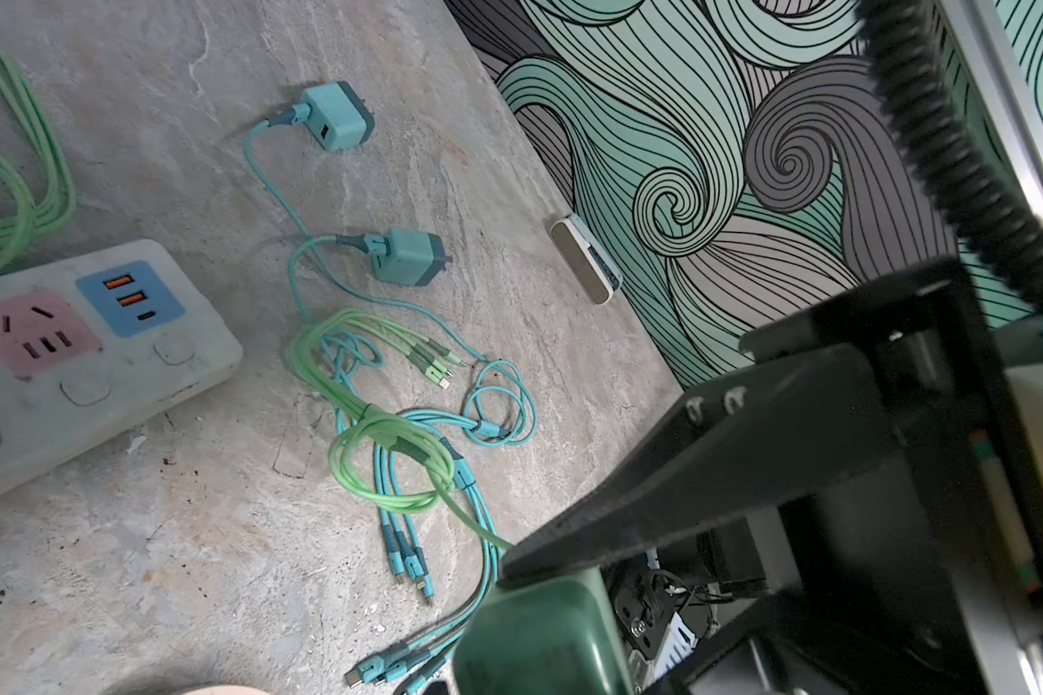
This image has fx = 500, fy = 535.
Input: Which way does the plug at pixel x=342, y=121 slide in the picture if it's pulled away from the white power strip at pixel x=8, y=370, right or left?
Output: right
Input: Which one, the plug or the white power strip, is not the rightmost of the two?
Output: the white power strip
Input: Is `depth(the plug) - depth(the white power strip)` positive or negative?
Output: positive
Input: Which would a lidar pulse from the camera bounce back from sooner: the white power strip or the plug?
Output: the white power strip
